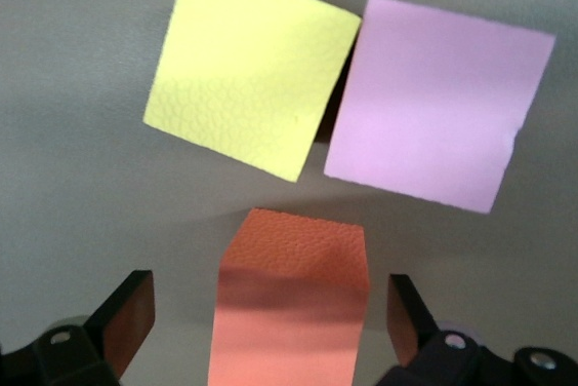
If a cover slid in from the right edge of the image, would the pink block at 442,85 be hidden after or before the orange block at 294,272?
before
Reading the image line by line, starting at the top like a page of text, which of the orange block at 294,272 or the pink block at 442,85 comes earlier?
the pink block
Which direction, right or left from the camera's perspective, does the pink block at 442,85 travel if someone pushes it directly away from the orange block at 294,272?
right
